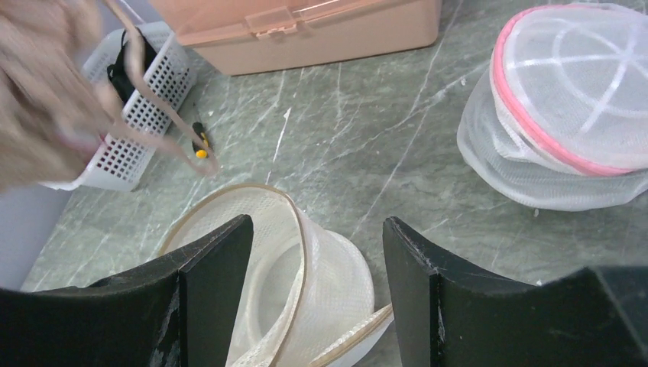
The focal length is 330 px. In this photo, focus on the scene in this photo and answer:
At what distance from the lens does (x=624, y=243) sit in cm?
28.5

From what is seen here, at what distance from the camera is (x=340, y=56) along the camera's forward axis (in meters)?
0.512

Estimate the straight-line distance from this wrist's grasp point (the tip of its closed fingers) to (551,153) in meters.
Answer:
0.183

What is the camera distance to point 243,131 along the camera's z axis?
55.5cm

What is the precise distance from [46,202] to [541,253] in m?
0.863

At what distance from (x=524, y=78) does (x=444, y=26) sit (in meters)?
0.279

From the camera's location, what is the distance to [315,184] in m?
0.447

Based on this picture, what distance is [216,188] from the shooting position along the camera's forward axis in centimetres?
52.3

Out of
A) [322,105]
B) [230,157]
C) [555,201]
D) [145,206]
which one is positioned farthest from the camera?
[145,206]

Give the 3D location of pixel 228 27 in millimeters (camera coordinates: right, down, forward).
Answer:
(-150, -229, 489)

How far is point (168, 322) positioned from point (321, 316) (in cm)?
18.4

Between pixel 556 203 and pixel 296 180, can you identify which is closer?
pixel 556 203

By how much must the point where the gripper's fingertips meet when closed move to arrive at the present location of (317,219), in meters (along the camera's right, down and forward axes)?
(-0.010, 0.028, 0.274)

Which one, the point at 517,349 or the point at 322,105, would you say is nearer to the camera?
the point at 517,349

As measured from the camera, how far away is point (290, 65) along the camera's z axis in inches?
21.92

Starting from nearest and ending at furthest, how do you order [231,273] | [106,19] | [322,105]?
[231,273] < [322,105] < [106,19]

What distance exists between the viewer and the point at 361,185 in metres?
0.418

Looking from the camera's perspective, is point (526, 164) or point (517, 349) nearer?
point (517, 349)

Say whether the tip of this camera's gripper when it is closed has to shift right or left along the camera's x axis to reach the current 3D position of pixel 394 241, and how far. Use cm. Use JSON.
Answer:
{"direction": "right", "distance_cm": 2.9}

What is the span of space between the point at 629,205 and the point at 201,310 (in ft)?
1.206

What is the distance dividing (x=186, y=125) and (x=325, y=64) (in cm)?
29.3

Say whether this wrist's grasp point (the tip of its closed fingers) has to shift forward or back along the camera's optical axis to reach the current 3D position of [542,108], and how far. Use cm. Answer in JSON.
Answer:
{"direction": "forward", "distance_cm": 8.2}

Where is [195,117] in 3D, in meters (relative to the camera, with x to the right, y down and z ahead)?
(-0.258, -0.123, 0.631)

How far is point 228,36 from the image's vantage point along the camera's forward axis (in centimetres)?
49.6

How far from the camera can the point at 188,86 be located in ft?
2.190

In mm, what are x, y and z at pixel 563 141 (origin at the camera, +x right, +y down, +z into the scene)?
(160, -28, 224)

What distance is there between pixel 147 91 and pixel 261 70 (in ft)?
0.651
